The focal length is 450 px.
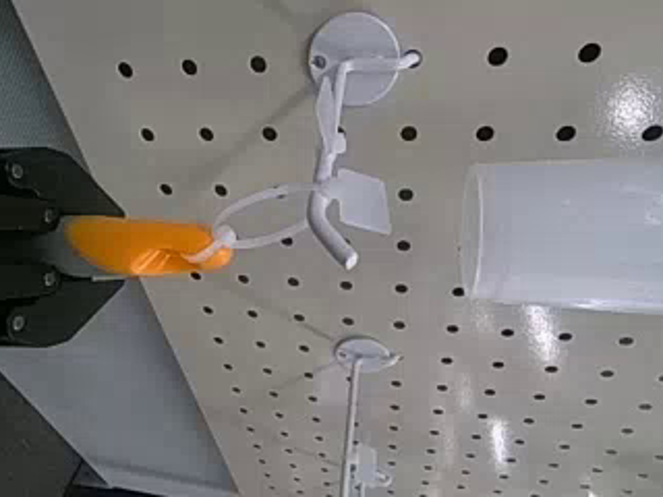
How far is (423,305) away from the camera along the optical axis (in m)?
0.243

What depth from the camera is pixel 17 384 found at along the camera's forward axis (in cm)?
46.8

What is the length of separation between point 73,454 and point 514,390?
1.890 ft

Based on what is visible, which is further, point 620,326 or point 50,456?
point 50,456

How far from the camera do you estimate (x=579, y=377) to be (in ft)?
0.866

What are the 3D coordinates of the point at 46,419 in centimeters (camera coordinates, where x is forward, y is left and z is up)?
(52.0, 34.5, -20.8)

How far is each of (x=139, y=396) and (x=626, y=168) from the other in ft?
1.503

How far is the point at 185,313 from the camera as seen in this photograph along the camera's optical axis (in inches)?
10.96

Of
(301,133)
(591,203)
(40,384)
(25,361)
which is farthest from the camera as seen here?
(40,384)

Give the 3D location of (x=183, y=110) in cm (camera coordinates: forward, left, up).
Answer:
(18.9, 6.3, 5.9)

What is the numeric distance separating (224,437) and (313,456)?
7.9 cm

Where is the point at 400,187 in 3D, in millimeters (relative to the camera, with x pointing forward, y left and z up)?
(198, -30, 27)

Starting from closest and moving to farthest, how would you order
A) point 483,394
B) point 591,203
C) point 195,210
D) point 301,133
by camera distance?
1. point 591,203
2. point 301,133
3. point 195,210
4. point 483,394

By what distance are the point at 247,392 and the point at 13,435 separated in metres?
0.351

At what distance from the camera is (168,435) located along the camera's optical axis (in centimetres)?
48.8

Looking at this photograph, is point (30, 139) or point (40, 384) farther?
point (40, 384)

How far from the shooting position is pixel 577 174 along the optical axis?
88 mm

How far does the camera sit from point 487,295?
0.307 feet

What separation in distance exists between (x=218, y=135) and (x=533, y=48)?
0.125 m

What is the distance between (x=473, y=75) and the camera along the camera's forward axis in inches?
6.48

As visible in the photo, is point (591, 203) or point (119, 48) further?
point (119, 48)

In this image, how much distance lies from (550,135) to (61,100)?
0.205m

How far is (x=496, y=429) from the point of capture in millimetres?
312
